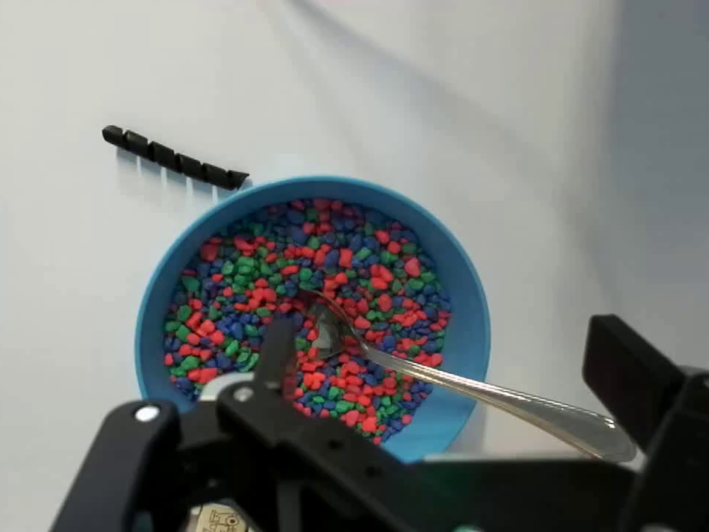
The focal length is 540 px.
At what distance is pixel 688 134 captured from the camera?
1.101ft

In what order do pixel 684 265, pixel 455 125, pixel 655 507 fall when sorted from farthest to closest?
pixel 684 265 → pixel 455 125 → pixel 655 507

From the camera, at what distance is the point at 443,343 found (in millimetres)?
303

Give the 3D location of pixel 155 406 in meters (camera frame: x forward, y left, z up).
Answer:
(0.107, 0.040, -0.028)

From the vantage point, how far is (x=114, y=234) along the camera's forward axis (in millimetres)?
306

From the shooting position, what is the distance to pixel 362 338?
0.300m

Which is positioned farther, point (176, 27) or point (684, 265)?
point (684, 265)

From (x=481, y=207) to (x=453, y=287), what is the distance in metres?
0.069

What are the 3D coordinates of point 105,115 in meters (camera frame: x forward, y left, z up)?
(0.291, 0.135, 0.081)

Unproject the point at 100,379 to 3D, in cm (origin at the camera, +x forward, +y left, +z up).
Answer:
(32.6, 15.4, -6.9)

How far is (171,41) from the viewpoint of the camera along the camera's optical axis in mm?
286

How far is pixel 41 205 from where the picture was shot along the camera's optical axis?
29.7 centimetres

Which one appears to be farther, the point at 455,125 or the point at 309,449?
the point at 455,125

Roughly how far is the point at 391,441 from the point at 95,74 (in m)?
0.257

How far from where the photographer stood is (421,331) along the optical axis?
0.300 metres

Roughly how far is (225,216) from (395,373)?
0.128m

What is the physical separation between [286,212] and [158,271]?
6.7 cm

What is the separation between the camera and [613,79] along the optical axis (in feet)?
1.055

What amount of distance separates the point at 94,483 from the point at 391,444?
9.32 inches

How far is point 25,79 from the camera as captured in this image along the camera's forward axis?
281 millimetres

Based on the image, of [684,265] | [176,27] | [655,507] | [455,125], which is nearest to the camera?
[655,507]

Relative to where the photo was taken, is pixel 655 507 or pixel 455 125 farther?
pixel 455 125

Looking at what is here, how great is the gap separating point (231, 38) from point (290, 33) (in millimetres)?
32
